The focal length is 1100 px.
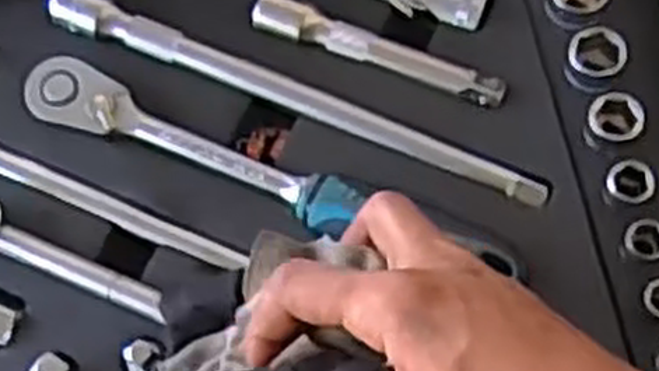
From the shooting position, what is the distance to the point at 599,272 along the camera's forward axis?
468 mm

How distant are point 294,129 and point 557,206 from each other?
0.12 meters

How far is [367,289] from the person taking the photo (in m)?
0.37

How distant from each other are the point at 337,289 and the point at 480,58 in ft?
0.58

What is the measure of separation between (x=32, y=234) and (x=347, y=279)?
0.579 feet

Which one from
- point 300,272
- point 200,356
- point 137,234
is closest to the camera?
point 300,272

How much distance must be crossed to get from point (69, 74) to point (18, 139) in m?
0.04

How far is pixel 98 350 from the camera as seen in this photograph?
46.6 cm

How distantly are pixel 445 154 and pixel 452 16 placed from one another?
0.07 meters

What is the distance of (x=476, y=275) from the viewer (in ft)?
1.22

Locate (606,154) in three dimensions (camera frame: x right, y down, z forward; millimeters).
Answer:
(122, -13, 489)

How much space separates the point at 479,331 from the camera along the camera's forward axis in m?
0.35

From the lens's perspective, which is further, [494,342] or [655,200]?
[655,200]

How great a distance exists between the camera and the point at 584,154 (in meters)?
0.49

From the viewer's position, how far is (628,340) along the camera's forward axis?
45.5 centimetres

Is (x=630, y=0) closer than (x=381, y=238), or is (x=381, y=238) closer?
(x=381, y=238)

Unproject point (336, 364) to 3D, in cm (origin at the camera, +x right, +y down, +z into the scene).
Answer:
(0.2, 6.3, 38.6)

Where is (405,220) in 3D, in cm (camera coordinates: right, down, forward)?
(2.8, 1.3, 40.4)

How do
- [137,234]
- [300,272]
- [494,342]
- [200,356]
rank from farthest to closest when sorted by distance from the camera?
[137,234]
[200,356]
[300,272]
[494,342]

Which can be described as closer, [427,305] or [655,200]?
[427,305]

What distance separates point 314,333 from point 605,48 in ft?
0.67

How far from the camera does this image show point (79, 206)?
19.25 inches

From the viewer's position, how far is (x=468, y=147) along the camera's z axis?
1.622 feet
